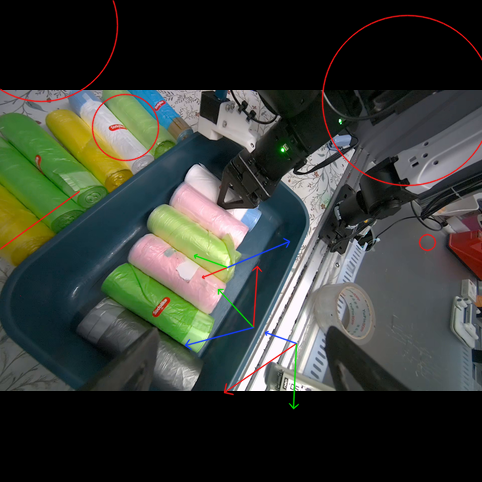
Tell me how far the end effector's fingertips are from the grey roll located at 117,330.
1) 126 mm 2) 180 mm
2)
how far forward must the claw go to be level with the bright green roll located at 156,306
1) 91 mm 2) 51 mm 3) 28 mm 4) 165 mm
1)
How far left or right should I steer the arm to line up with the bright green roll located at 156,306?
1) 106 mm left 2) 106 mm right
1)
